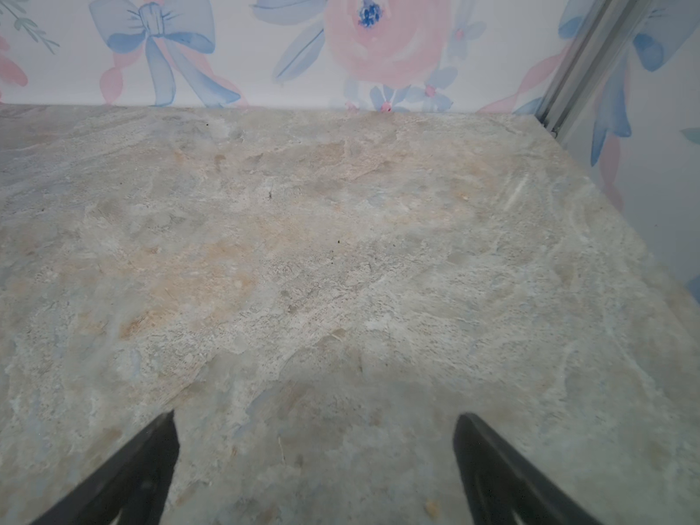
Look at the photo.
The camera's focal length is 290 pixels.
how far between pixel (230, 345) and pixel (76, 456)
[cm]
Pixel (230, 345) and pixel (76, 456) sit about 8.7 centimeters from each other.

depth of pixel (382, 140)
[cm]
Looking through the camera, pixel (382, 140) is about 33.5 centimeters away.

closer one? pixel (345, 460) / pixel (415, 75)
In the depth comparison of pixel (345, 460) and pixel (415, 75), the closer one is pixel (345, 460).

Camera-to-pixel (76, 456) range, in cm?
Relative to the camera, pixel (76, 456) sits at a depth of 13.1 centimeters.

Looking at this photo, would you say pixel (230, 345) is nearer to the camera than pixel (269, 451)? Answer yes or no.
No.

